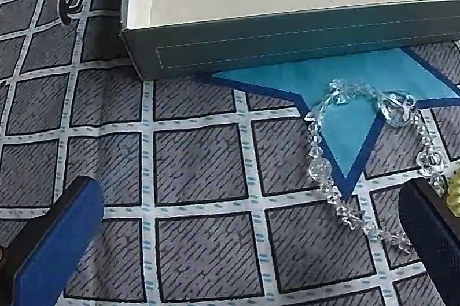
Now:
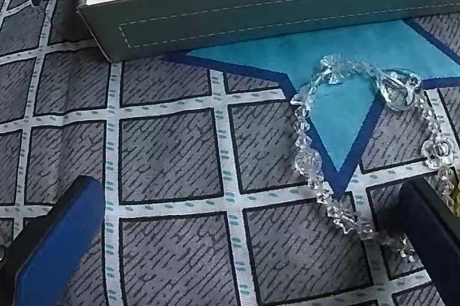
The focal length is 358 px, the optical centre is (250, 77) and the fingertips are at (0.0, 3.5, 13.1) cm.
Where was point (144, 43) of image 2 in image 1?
[176, 64]
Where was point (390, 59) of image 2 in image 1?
[389, 83]
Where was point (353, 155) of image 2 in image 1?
[358, 164]
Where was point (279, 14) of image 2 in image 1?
[294, 42]
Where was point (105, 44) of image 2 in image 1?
[140, 65]
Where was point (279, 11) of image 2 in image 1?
[295, 40]
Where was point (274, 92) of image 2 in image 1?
[290, 110]
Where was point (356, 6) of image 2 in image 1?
[361, 36]
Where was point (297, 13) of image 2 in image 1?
[310, 42]
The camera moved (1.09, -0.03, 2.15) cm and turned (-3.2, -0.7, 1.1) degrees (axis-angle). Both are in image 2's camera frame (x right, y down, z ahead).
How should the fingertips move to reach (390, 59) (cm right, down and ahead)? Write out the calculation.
Same point in image 1: (389, 83)
Lens distortion: small
With the camera's turn undone = (389, 83) rotated by (3.2, 0.7, -1.1) degrees = (394, 60)
Shift in x = 394 − 390 = 4 px, too small to triangulate
Depth ≈ 14.4 cm
Right of the camera ≈ 6.0 cm
Down from the camera ≈ -0.8 cm
From the fingertips = (right, down, depth) − fingertips = (6.0, -0.8, 14.4) − (0.0, 3.5, 13.1) = (6.0, -4.3, 1.3) cm
Would closing now pinch that exact spot? no
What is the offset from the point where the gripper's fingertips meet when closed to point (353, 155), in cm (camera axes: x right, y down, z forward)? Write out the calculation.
Same point in image 1: (358, 164)
Lens distortion: too large to triangulate
Depth ≈ 12.2 cm
Right of the camera ≈ 3.7 cm
Down from the camera ≈ 2.8 cm
From the fingertips = (right, down, depth) − fingertips = (3.7, 2.8, 12.2) − (0.0, 3.5, 13.1) = (3.7, -0.7, -0.9) cm
Would closing now pinch that exact spot? maybe
